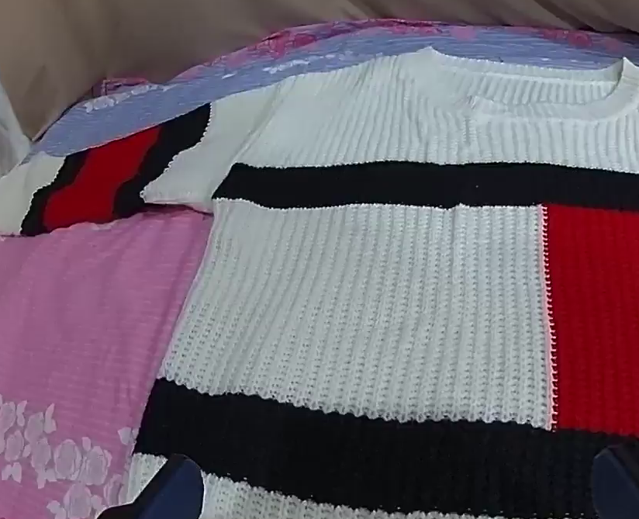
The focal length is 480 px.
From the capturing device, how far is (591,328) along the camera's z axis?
0.712 feet

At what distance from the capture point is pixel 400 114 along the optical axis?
379 millimetres

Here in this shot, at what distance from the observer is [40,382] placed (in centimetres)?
32.4

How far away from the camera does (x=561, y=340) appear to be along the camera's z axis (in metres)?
0.218

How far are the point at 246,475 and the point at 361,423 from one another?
66 mm

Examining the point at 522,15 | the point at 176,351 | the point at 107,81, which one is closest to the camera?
the point at 176,351

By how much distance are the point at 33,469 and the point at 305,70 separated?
1.498 feet

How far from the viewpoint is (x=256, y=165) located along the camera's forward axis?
14.84 inches

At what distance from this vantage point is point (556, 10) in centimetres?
47.9

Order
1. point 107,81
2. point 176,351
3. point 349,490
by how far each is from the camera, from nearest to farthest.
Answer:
1. point 349,490
2. point 176,351
3. point 107,81

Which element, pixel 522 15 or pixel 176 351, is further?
pixel 522 15

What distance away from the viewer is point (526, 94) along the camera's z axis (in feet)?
1.228

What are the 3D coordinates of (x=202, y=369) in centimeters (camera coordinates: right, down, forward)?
(-7.0, 6.3, 27.2)

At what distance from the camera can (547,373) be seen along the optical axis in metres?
0.212

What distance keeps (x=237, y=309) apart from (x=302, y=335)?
1.97 inches

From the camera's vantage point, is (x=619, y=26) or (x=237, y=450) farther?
(x=619, y=26)

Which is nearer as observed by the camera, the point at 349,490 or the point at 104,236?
the point at 349,490

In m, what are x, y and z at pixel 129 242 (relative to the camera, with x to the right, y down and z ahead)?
(-0.167, -0.018, 0.396)

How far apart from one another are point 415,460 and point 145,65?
689 mm

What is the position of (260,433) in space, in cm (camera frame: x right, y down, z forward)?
(-3.3, 8.9, 23.8)

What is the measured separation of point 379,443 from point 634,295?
0.161 metres

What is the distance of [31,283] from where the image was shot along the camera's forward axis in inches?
15.91

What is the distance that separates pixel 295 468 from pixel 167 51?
0.636m
